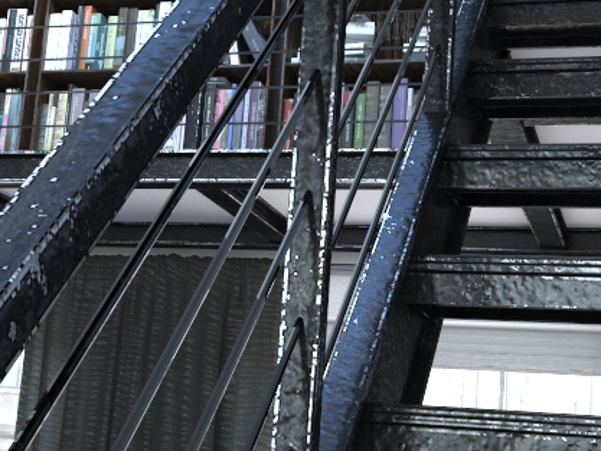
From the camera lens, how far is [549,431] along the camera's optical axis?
45.0 inches

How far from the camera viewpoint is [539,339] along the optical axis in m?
4.22

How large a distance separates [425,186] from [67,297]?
3.17 meters

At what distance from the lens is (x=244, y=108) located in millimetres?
4255

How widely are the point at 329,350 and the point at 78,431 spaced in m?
3.37

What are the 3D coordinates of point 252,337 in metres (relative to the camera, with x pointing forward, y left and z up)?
(4.23, 0.16, -0.37)

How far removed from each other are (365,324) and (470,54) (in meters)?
0.63

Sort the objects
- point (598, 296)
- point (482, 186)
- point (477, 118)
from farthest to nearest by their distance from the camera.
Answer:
1. point (477, 118)
2. point (482, 186)
3. point (598, 296)

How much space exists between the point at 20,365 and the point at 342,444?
3796 millimetres

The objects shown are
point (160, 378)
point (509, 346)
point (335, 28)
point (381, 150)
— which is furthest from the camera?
point (509, 346)

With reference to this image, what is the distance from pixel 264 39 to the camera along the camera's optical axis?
4.39 metres

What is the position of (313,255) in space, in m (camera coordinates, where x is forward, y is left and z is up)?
(1.02, -0.01, -0.02)

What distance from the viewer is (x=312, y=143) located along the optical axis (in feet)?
3.42

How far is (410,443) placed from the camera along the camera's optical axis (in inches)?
46.5

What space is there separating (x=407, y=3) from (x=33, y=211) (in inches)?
154

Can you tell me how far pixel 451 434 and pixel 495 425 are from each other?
4cm

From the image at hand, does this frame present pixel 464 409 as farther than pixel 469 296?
No

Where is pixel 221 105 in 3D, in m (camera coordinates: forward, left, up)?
(4.29, 0.27, 0.40)

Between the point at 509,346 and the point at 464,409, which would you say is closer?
the point at 464,409

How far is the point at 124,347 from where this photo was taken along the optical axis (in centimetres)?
436

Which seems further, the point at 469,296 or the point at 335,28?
the point at 469,296

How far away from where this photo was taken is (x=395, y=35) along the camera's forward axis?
14.5 feet

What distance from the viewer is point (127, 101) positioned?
0.67 metres
